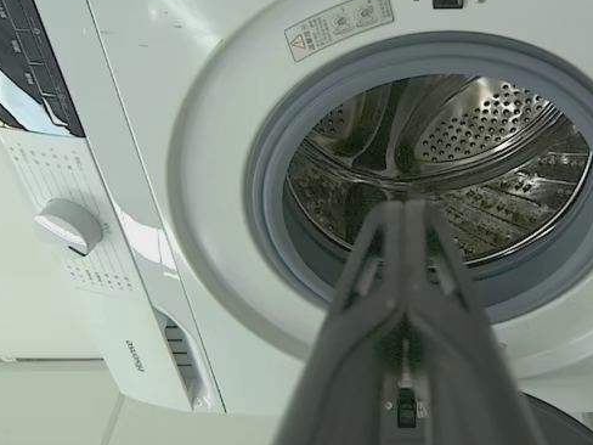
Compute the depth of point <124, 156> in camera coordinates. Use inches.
20 inches
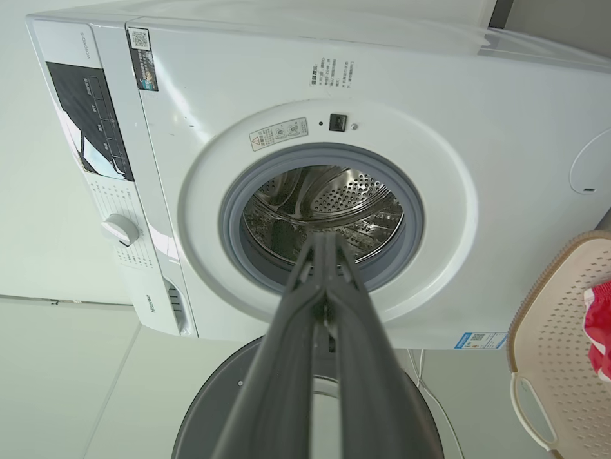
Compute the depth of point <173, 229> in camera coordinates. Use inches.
20 inches
